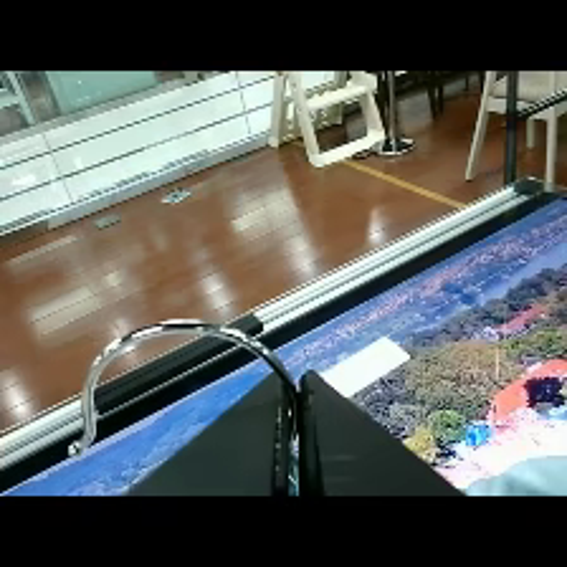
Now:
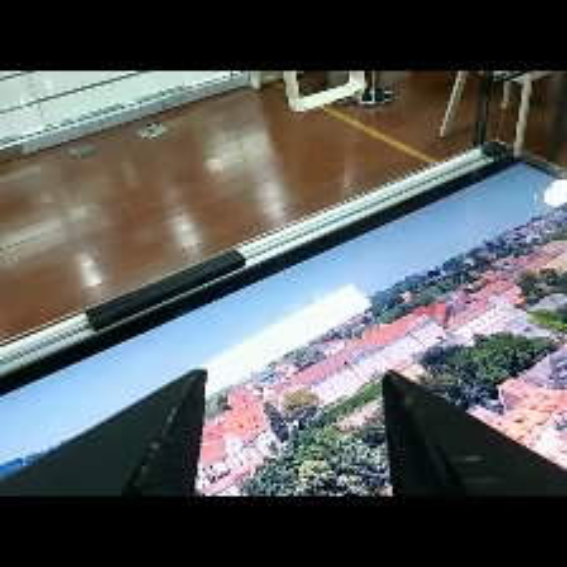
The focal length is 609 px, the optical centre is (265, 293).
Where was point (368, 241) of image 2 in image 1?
[400, 293]
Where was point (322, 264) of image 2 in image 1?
[349, 323]
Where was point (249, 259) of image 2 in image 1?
[268, 323]
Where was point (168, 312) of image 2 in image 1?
[181, 388]
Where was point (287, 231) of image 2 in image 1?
[308, 289]
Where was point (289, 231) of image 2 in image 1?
[311, 289]
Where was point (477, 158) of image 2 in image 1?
[509, 197]
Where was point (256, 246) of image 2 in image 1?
[276, 308]
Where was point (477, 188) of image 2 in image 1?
[513, 228]
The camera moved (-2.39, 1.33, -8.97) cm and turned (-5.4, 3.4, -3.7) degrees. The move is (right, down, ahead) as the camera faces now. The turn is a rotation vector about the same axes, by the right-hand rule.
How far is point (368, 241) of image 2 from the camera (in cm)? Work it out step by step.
Same point in image 1: (400, 293)
Lens distortion: small
Corrected for the turn = (400, 293) rotated by (5.4, -3.4, 3.7) degrees = (365, 243)
Disparity in x = 365 - 368 = -3 px, too small to triangulate
Depth by eye ~ 108.0 cm
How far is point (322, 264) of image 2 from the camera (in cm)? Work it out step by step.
Same point in image 1: (349, 323)
Lens distortion: small
Corrected for the turn = (349, 323) rotated by (5.4, -3.4, 3.7) degrees = (312, 270)
Disparity in x = 312 - 322 = -10 px
Pixels from centre = 312 - 265 = 47 px
Depth = (focal length * move right - pixels from centre * move ahead) / disparity = (609 * (-2.39) - 47 * (-8.97)) / (-10) = (-1455.51 - (-421.59)) / (-10) = -1033.92 / (-10) = 103.4 cm
